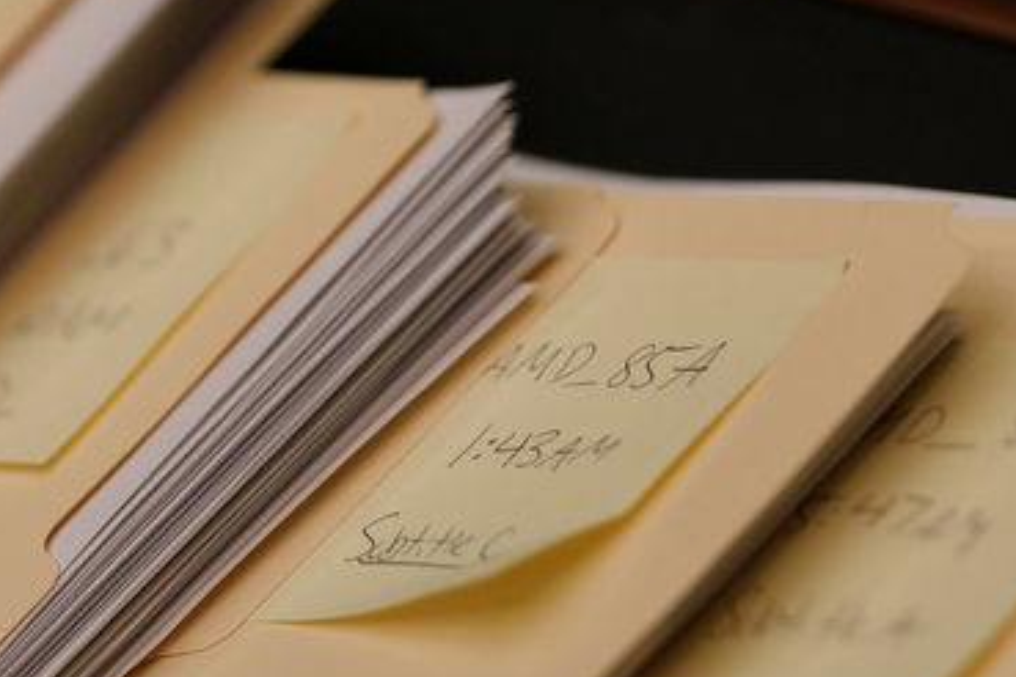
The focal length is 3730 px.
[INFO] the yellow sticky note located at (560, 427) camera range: 49.6 cm
